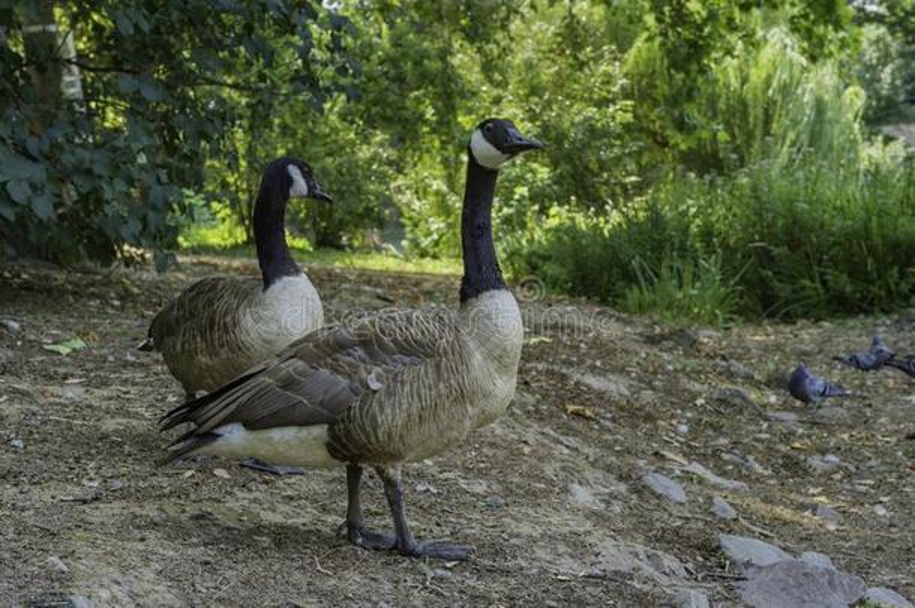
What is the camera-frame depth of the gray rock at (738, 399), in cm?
817.2
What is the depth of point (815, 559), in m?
4.957
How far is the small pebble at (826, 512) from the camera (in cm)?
590.6
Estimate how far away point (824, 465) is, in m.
6.906
